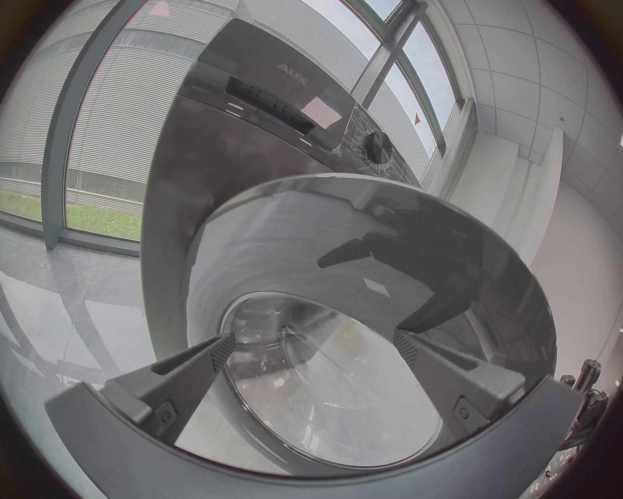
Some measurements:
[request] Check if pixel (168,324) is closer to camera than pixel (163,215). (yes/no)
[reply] No
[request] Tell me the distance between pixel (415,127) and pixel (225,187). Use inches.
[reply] 73.7 inches
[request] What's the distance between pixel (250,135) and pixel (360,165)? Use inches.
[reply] 7.1 inches
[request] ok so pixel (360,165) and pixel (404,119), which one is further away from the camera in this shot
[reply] Pixel (404,119)
